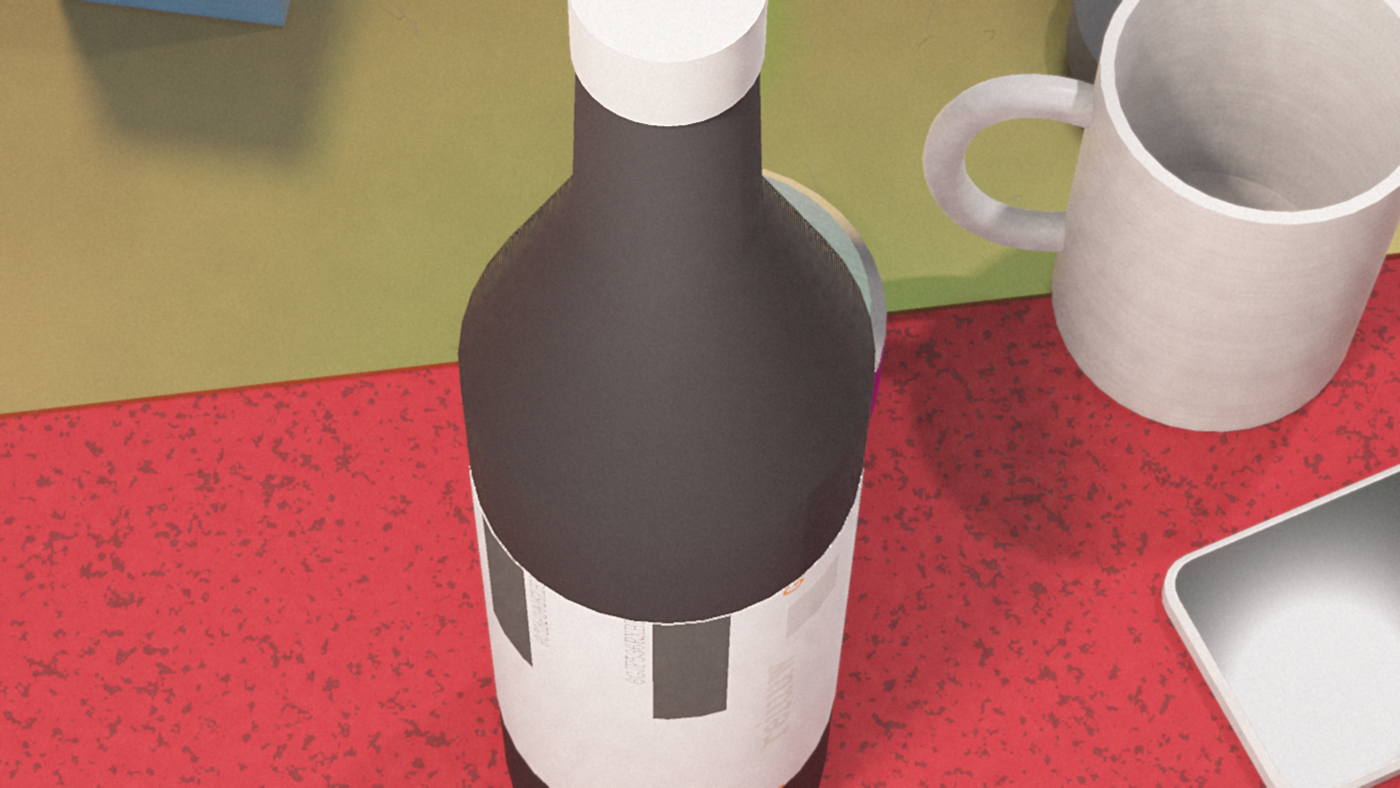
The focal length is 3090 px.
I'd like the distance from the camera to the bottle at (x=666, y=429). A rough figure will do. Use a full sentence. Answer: The z-distance from the camera to the bottle at (x=666, y=429) is 528 millimetres.
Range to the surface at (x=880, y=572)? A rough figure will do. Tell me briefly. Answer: The surface at (x=880, y=572) is at a depth of 746 millimetres.
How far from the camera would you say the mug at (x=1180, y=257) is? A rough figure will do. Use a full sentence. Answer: From the viewpoint of this photo, the mug at (x=1180, y=257) is 698 millimetres away.
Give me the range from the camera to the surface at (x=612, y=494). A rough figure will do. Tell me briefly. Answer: The depth of the surface at (x=612, y=494) is 538 millimetres.
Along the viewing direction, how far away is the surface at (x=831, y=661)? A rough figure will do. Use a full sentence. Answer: Relative to the camera, the surface at (x=831, y=661) sits at a depth of 648 millimetres.
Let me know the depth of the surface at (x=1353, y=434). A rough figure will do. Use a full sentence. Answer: The camera sees the surface at (x=1353, y=434) at a depth of 765 millimetres.
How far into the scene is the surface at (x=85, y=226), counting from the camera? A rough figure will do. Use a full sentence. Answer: The distance between the camera and the surface at (x=85, y=226) comes out to 786 millimetres.
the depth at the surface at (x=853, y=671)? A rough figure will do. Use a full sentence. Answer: From where the picture was taken, the surface at (x=853, y=671) is about 734 millimetres away.
